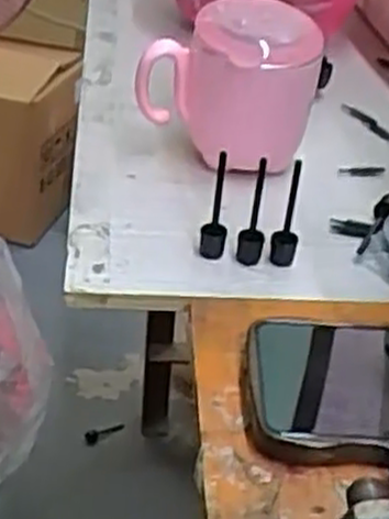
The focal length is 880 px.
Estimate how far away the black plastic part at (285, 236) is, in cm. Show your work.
Edge pixels: (301, 161), (276, 266)
True size ≈ 5.9 cm
Size in pixels = √((301 - 276)² + (266 - 161)²) = 108 px
Distance from the camera = focal length × true size / size in pixels = 880 × 5.9 / 108 = 48.1 cm
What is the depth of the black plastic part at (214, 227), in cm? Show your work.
Edge pixels: (220, 151), (212, 260)
True size ≈ 5.9 cm
Size in pixels = √((220 - 212)² + (260 - 151)²) = 109 px
Distance from the camera = focal length × true size / size in pixels = 880 × 5.9 / 109 = 47.6 cm
